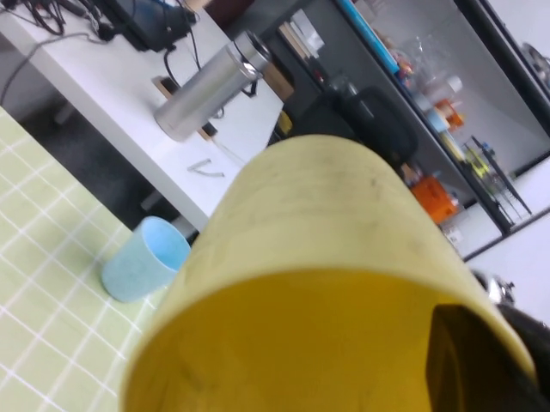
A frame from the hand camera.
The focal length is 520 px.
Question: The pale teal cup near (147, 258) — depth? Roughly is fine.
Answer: Approximately 73 centimeters.

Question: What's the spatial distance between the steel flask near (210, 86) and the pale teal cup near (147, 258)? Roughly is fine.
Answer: Best guess: 50 centimeters.

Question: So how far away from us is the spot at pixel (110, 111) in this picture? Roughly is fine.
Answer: The camera is 103 centimeters from the spot at pixel (110, 111).

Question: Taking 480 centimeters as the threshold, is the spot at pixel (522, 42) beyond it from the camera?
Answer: no

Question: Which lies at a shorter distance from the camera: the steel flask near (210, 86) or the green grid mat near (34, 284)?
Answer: Pretty sure it's the green grid mat.

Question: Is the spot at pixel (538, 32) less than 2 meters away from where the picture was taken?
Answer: no

